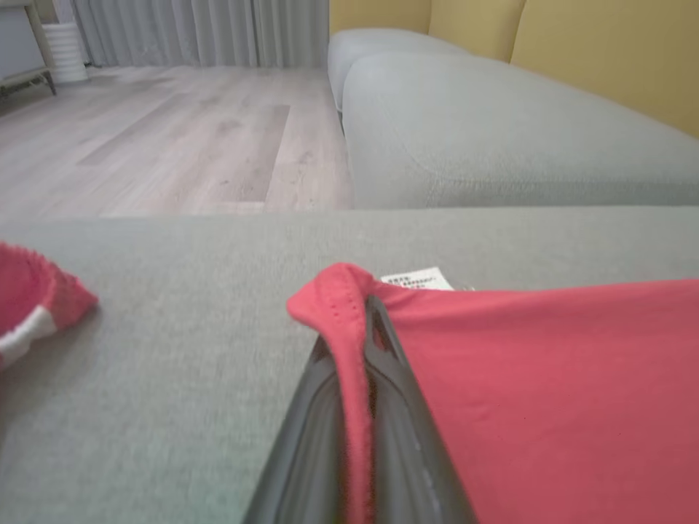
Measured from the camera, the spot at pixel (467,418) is 12 cm away.
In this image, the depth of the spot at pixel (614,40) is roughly 83 cm.
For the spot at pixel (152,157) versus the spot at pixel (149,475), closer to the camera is the spot at pixel (149,475).
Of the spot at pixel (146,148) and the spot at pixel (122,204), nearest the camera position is the spot at pixel (122,204).
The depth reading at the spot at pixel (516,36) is 127 cm.
